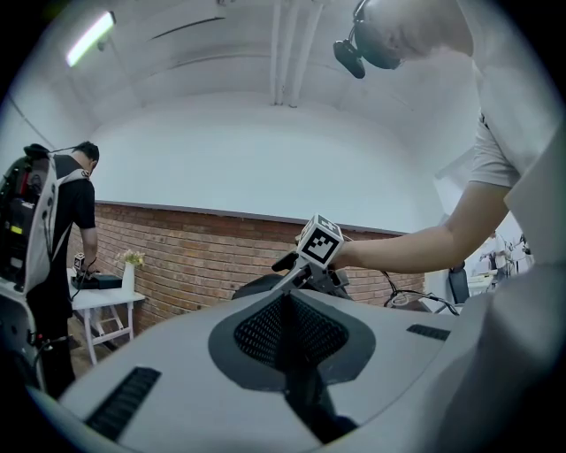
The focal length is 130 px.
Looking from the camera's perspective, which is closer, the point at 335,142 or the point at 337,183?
the point at 337,183

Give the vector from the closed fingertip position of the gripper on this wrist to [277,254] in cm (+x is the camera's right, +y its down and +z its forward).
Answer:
(-5.0, 14.3, 77.3)

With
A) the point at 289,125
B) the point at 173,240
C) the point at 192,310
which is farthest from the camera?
the point at 289,125

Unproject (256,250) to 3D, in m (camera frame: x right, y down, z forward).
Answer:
(-0.183, 0.171, 0.872)

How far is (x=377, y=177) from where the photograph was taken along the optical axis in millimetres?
1089

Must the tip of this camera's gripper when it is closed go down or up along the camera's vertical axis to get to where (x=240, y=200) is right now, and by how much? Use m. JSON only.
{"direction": "up", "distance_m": 0.214}

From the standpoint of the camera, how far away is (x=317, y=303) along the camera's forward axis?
0.081m

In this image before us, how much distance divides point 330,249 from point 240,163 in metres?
0.937

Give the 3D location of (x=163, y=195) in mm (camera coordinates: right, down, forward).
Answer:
(-865, -211, 758)

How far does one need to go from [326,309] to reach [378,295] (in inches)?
47.86

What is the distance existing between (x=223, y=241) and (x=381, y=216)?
4.078 ft

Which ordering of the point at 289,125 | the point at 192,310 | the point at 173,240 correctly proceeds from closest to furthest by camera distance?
1. the point at 192,310
2. the point at 173,240
3. the point at 289,125

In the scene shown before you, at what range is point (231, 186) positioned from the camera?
2.792ft

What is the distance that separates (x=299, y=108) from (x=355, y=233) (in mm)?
1480

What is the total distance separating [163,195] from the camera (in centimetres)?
76.0

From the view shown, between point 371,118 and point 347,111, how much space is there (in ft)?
1.316

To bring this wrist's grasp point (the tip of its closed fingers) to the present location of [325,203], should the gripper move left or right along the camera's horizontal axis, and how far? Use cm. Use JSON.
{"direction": "right", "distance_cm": 28.5}

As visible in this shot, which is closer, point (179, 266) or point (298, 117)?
point (179, 266)

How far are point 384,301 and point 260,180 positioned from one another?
1.377 meters

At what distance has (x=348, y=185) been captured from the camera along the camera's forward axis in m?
0.995

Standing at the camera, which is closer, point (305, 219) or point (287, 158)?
point (305, 219)

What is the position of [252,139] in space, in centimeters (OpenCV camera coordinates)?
(-26.1, -72.5, 99.7)

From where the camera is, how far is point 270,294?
97 mm

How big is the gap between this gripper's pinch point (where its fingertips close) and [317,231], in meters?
0.139

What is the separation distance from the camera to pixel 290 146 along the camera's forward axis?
1.026 m

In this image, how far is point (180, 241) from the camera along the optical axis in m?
0.812

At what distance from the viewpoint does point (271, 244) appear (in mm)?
898
